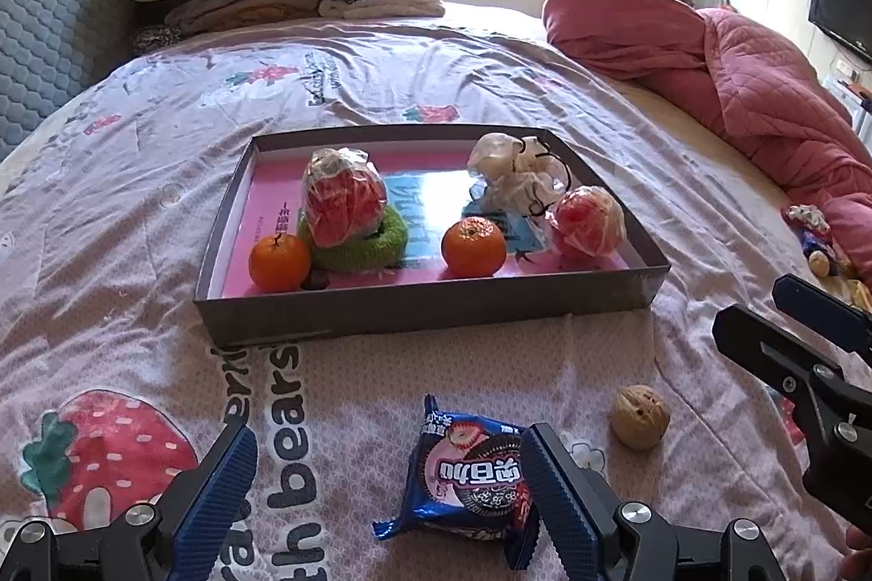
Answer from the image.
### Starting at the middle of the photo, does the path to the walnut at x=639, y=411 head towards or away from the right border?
Towards.

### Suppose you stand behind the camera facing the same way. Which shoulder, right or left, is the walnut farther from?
Left.

